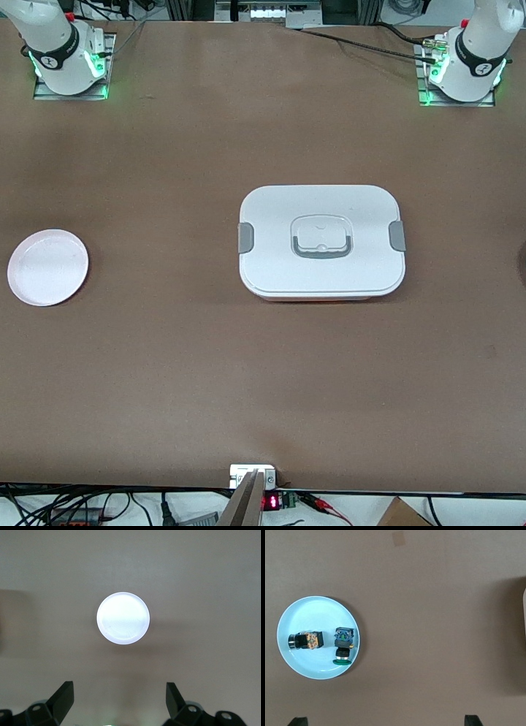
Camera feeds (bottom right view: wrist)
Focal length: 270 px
Is the light blue plate at (314,611)'s width under 10 cm?
Answer: No
Can you tell how far the orange switch at (305,640) is from the camera in centimetres? Answer in a sentence.
Answer: I'd say 56.4 cm.
